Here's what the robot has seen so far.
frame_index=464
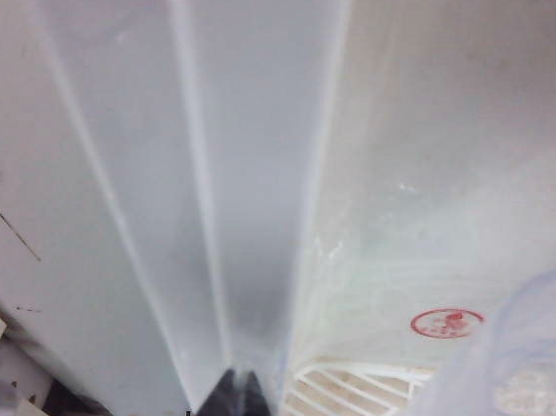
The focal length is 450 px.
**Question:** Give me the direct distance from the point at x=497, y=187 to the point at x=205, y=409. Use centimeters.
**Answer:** Approximately 8.3 cm

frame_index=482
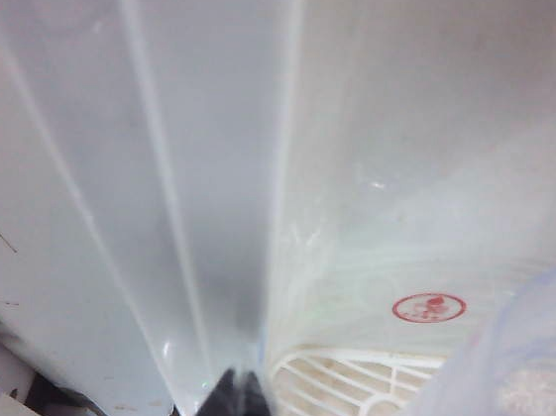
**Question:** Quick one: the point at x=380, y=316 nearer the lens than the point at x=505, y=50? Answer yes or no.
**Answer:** No

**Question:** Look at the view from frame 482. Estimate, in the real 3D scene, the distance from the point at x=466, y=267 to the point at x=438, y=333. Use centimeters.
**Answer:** Approximately 5.1 cm

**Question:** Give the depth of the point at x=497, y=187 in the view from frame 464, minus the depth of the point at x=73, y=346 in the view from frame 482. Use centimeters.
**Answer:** -16.7 cm

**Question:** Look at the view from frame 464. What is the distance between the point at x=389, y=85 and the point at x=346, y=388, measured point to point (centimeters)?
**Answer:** Approximately 15.8 cm

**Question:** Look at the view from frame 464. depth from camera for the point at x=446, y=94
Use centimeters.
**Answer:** Approximately 9.0 cm

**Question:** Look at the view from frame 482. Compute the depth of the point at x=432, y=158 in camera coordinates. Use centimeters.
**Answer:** Approximately 10.8 cm

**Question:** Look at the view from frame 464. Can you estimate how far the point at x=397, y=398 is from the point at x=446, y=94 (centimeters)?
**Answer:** Approximately 16.1 cm

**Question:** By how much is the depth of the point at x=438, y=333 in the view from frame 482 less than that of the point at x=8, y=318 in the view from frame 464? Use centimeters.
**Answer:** 5.0 cm

